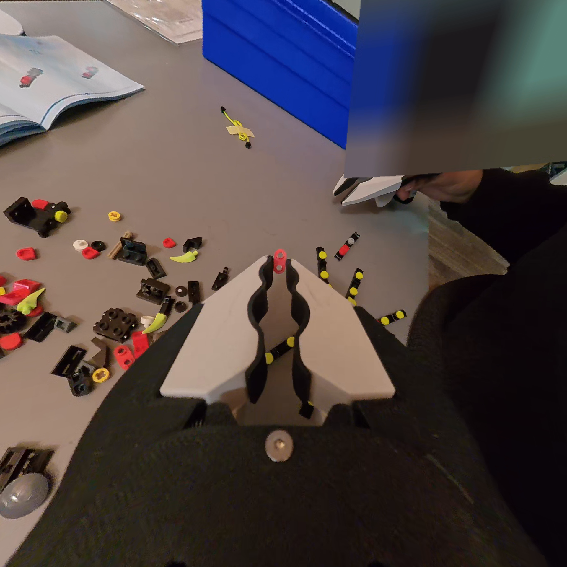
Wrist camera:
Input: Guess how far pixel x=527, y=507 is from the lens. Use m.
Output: 0.137
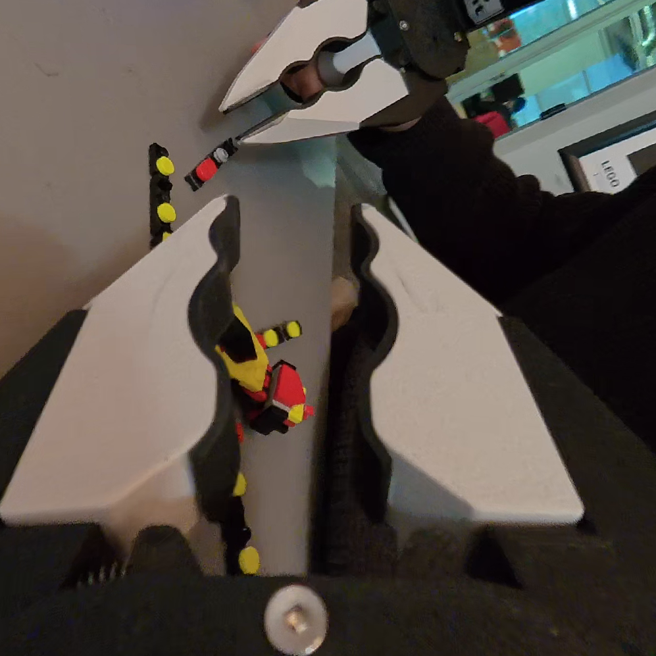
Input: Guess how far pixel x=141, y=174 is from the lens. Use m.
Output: 0.210
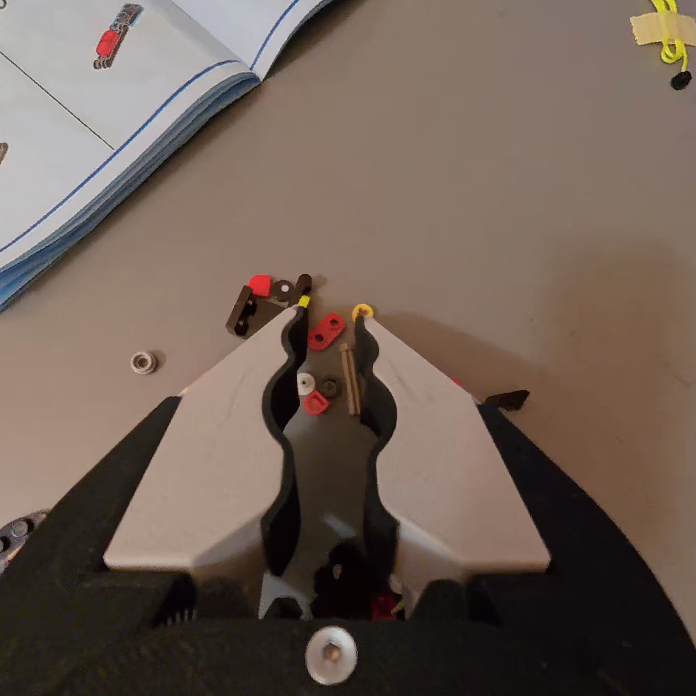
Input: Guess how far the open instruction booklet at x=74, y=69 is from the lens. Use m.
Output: 0.152
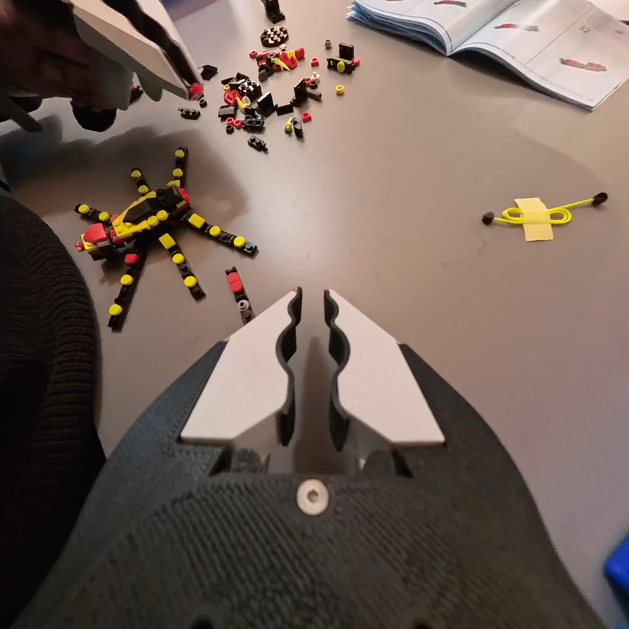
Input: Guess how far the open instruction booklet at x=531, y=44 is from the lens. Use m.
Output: 0.222
